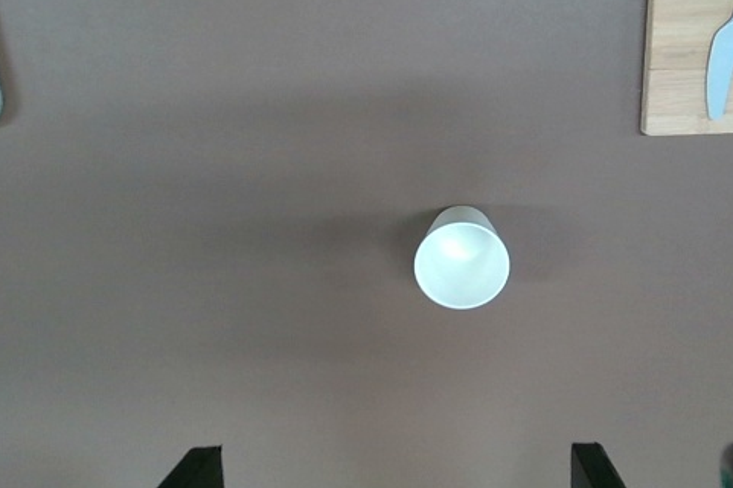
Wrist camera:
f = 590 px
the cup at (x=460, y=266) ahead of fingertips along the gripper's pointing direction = 37.4 cm
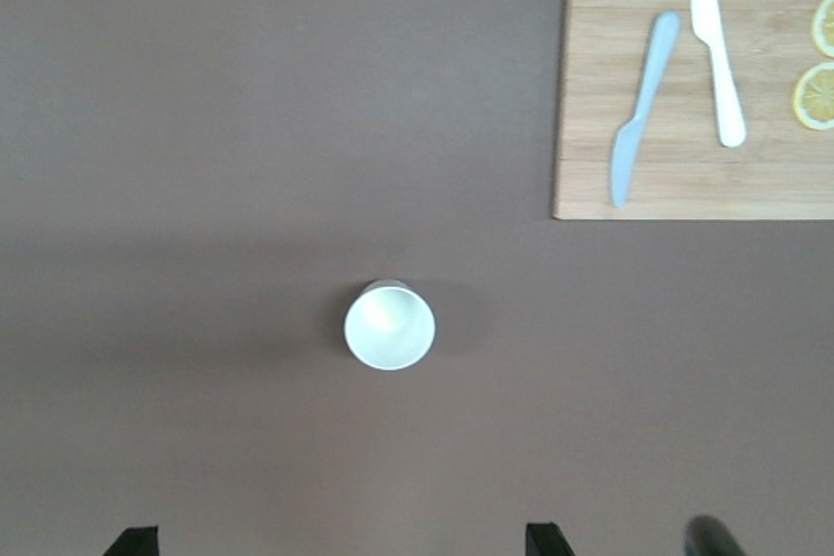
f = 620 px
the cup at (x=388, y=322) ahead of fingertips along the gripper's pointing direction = 44.0 cm
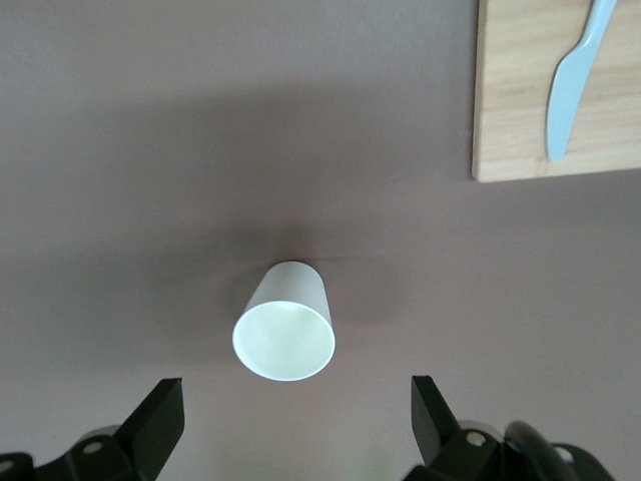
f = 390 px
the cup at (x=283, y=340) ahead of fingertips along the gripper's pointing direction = 16.5 cm
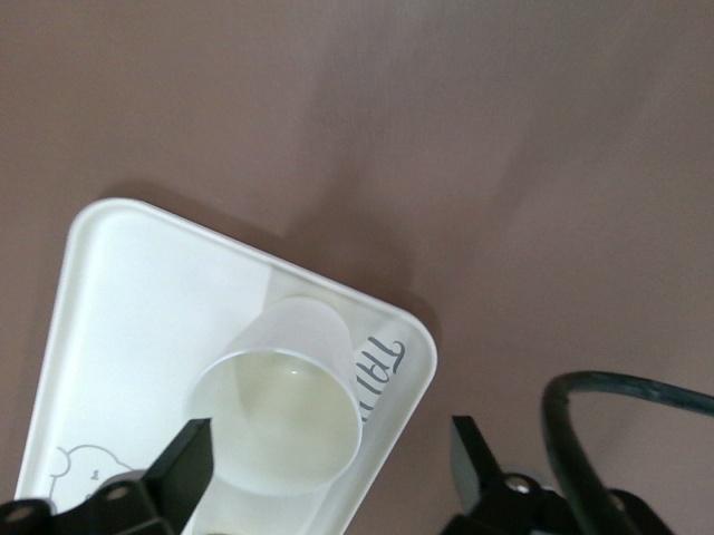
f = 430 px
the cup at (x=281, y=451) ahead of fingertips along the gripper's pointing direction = 3.4 cm
